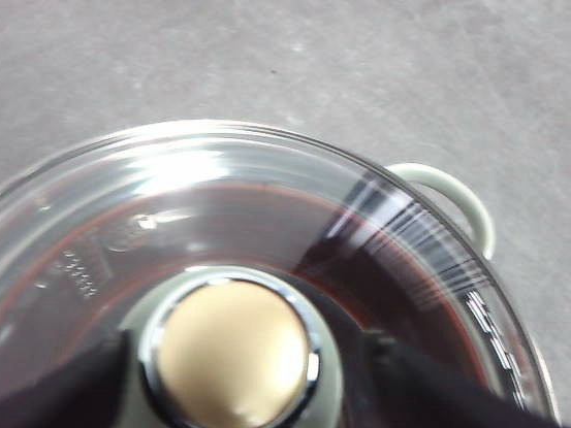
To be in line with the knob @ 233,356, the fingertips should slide 0.4 cm to the left.
